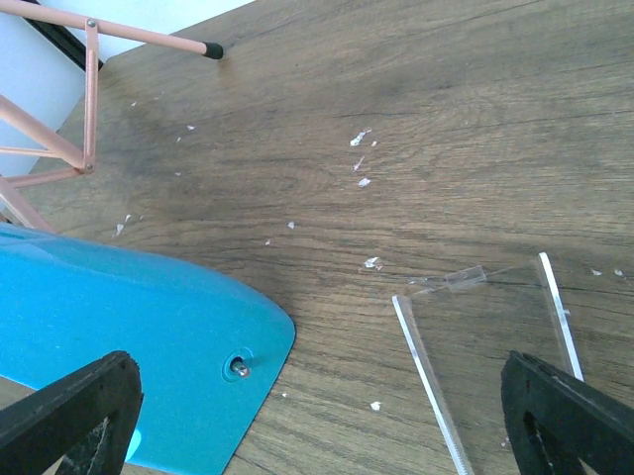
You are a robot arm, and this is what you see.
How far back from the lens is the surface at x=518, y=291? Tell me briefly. 19.8 centimeters or so.
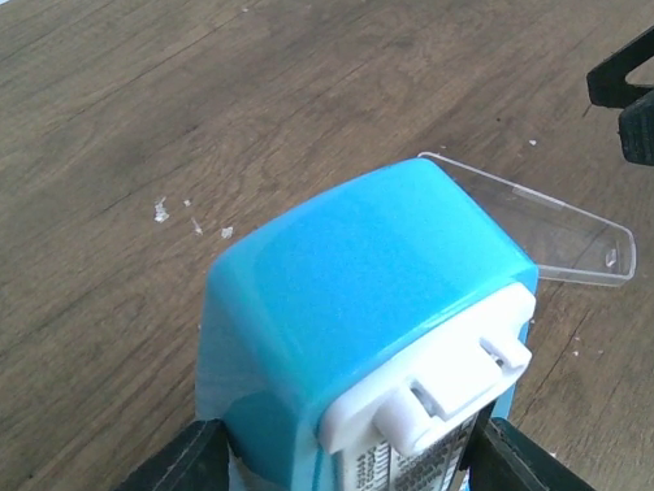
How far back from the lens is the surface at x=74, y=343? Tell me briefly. 27.2 centimeters or so.
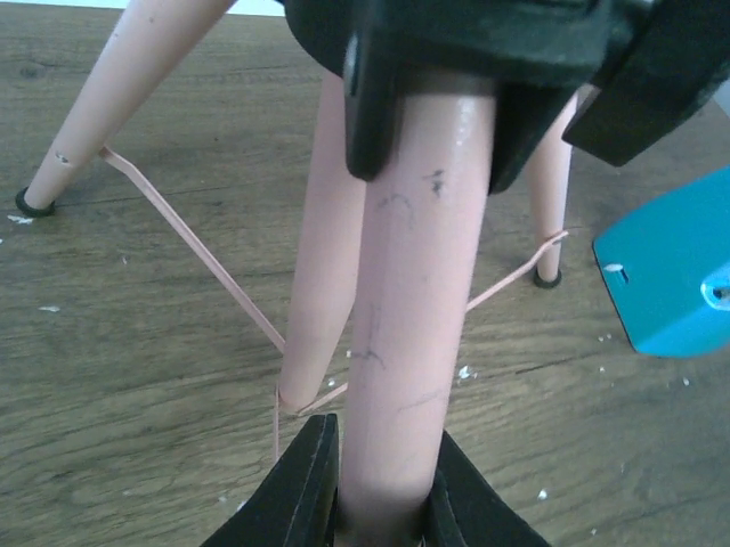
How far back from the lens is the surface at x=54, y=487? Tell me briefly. 22.2 centimeters or so.
